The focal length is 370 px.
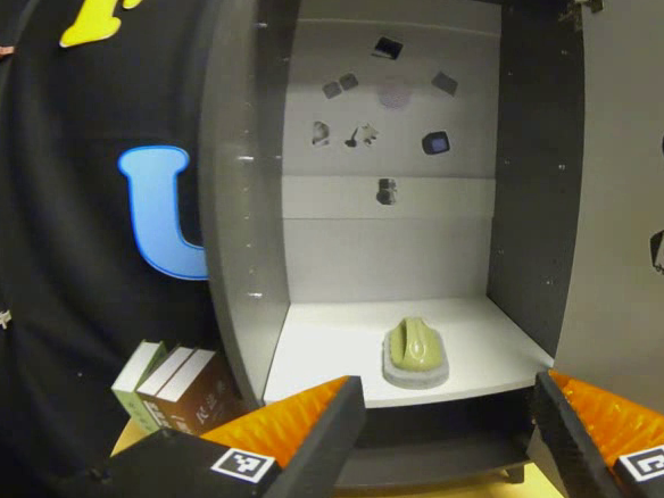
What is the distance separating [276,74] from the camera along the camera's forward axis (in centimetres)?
47.5

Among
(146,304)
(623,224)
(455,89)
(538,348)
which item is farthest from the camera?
(146,304)

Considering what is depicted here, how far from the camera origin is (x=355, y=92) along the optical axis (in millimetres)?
567

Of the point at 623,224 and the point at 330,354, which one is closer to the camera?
the point at 623,224

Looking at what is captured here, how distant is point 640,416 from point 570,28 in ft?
1.528

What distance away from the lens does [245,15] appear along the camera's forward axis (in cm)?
28.2

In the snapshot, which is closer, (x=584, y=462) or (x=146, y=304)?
(x=584, y=462)

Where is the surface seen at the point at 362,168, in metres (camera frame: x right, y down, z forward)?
(0.048, -0.153, 0.603)

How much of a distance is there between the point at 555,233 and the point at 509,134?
229 mm

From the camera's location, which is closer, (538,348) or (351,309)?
(538,348)

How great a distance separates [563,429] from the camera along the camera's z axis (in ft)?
0.302

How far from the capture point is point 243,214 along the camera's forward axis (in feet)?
1.279

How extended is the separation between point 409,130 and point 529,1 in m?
0.328

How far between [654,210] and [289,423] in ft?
0.990

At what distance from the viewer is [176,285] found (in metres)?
0.774

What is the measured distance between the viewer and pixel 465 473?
16.68 inches

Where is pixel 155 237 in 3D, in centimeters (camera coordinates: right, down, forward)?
(-39.6, -1.6, 73.9)

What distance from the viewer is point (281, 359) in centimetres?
46.8

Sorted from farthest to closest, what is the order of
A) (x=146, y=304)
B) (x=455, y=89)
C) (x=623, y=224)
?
(x=146, y=304) > (x=455, y=89) > (x=623, y=224)

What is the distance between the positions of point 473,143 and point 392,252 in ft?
0.879

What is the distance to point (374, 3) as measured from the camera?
20.18 inches

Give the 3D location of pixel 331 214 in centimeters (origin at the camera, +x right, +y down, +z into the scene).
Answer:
(-0.2, -6.6, 62.1)

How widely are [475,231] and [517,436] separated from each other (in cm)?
42.2
